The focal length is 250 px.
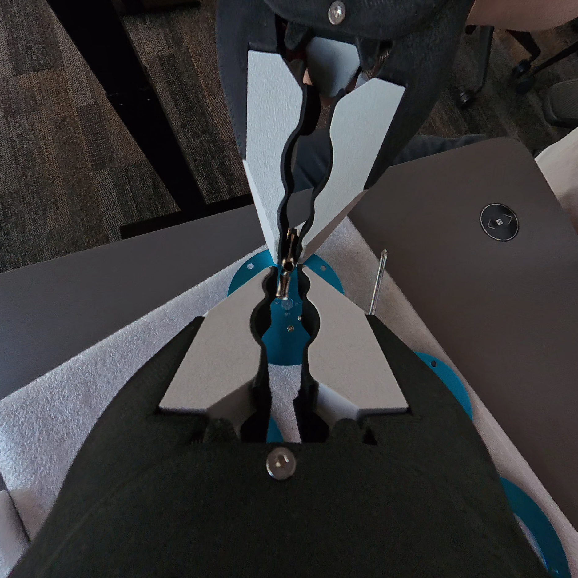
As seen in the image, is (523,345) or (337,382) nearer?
(337,382)

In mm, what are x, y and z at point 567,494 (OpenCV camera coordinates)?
(193, 142, 170)

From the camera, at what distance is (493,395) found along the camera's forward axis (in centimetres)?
18.0

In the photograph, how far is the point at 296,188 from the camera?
39.5 centimetres

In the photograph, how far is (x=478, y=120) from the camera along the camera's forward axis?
44.81 inches

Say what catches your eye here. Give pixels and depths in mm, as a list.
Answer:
- coupling [286, 273]: 146 mm

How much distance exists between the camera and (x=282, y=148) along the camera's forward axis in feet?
0.39

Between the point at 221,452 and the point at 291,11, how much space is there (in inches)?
5.49

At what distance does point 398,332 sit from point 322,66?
0.17 metres

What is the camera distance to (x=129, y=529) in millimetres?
42

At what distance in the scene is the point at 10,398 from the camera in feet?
0.51

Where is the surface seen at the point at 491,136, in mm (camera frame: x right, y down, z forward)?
(921, -691, 1128)

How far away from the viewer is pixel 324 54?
0.11 m

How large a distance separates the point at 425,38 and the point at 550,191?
0.23 metres

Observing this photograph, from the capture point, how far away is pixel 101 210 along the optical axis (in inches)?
35.80

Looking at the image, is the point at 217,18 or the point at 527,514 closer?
the point at 217,18

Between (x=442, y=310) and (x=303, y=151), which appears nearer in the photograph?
(x=442, y=310)

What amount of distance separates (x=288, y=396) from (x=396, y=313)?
0.10 metres
